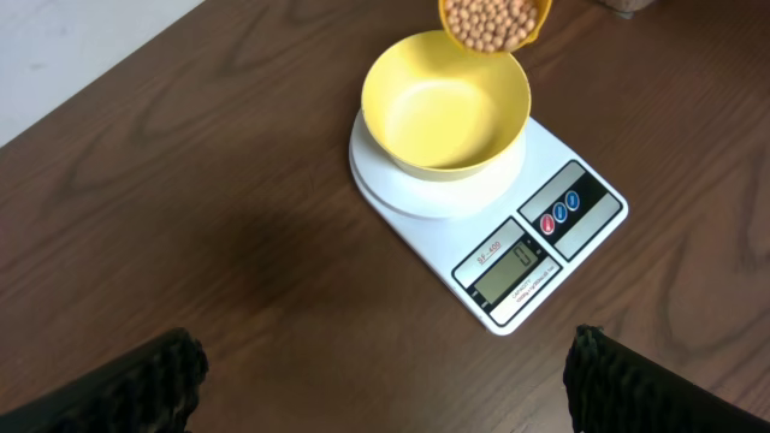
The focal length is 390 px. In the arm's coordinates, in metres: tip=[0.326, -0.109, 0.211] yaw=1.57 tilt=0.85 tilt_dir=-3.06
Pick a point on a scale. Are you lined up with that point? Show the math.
Scale: pixel (503, 227)
Going straight down, the gripper lands at: (414, 368)
Gap right in the image ≈ 0.072 m
Gap up in the image ≈ 0.102 m
Image right, in the arm's axes = (cos(yaw), sin(yaw)) = (cos(1.57), sin(1.57)) = (0.001, 1.000)
Image up, in the arm's axes = (-sin(yaw), cos(yaw)) = (-1.000, 0.001)
Move = gap right × image right + gap up × image up = 0.072 × (0.001, 1.000) + 0.102 × (-1.000, 0.001) = (-0.102, 0.072) m
Goal = tip + move = (0.326, -0.109) + (-0.102, 0.072) = (0.224, -0.037) m
Length of the move = √((-0.102)² + 0.072²) = 0.125 m
Lined up (within 0.02 m)? 0.125 ≥ 0.02, so no
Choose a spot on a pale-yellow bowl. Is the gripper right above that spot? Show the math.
Pale-yellow bowl: pixel (445, 98)
Going straight down, the gripper lands at: (414, 368)
Gap right in the image ≈ 0.032 m
Gap up in the image ≈ 0.208 m
Image right, in the arm's axes = (cos(yaw), sin(yaw)) = (cos(1.57), sin(1.57)) = (0.001, 1.000)
Image up, in the arm's axes = (-sin(yaw), cos(yaw)) = (-1.000, 0.001)
Move = gap right × image right + gap up × image up = 0.032 × (0.001, 1.000) + 0.208 × (-1.000, 0.001) = (-0.208, 0.032) m
Goal = tip + move = (0.326, -0.109) + (-0.208, 0.032) = (0.118, -0.077) m
Length of the move = √((-0.208)² + 0.032²) = 0.210 m
Lined up (within 0.02 m)? 0.210 ≥ 0.02, so no
